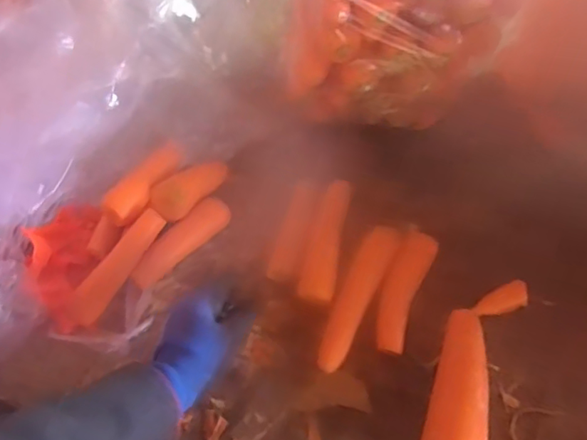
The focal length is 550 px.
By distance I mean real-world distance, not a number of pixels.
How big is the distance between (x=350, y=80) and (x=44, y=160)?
39.4cm

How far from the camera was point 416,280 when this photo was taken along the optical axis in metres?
0.66

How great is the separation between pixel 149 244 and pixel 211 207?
9.9cm

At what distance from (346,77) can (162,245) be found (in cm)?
31.5

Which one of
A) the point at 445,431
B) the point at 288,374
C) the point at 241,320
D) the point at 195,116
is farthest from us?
the point at 195,116

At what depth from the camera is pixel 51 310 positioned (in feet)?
1.91

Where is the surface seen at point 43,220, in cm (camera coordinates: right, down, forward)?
(-31.2, 0.0, 63.6)

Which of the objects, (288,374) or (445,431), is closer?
(445,431)

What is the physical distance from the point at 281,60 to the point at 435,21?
274 mm

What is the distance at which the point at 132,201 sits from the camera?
647 mm

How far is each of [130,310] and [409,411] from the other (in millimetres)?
325

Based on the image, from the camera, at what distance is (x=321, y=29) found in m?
0.69

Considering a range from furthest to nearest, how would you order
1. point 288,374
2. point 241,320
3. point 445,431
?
point 288,374
point 445,431
point 241,320

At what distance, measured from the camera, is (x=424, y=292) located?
717 mm

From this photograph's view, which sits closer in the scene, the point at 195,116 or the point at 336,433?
the point at 336,433

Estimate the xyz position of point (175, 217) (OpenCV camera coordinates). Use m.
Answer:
(-0.147, -0.003, 0.659)

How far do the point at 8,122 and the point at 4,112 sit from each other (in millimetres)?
12

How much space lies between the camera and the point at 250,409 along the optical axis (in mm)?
586

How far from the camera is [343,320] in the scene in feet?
2.08

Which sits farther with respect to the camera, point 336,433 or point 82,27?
point 82,27

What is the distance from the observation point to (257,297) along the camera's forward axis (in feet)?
2.17

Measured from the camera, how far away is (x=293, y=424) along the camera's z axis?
22.54 inches

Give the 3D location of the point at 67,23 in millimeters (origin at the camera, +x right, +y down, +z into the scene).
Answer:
(-275, -239, 634)
